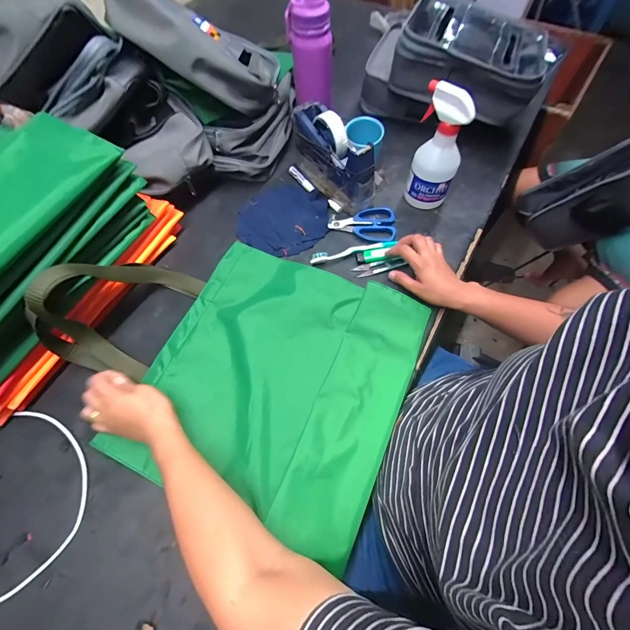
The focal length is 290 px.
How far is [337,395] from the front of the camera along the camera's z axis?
0.406 meters

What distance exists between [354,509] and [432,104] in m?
0.601

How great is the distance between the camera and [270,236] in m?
0.553

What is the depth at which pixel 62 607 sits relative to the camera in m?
0.325

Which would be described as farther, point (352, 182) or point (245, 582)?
point (352, 182)

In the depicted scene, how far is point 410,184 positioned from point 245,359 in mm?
440

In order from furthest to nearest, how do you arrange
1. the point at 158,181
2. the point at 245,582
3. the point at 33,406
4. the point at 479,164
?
the point at 479,164, the point at 158,181, the point at 33,406, the point at 245,582

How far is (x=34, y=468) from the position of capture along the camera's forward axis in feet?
1.286

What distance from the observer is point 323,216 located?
22.02 inches

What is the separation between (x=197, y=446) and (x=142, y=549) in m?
0.122

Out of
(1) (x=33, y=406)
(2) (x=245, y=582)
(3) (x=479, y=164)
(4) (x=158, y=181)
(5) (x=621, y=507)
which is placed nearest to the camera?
(5) (x=621, y=507)

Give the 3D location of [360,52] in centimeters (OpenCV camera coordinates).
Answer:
(14.3, -81.5, 90.9)

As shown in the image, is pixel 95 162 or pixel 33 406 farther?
pixel 33 406

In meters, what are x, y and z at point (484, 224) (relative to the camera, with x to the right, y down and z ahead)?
(0.325, -0.173, 0.562)

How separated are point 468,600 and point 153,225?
599 mm

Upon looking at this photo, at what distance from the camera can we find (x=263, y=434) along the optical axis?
15.71 inches

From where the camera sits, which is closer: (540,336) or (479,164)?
(540,336)

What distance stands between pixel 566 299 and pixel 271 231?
785mm

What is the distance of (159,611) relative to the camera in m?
0.325

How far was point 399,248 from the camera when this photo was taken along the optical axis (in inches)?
18.99

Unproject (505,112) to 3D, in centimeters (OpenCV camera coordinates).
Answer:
(37.2, -39.6, 57.0)

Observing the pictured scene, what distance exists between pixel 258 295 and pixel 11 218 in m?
0.309

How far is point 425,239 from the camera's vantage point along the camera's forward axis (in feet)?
1.583
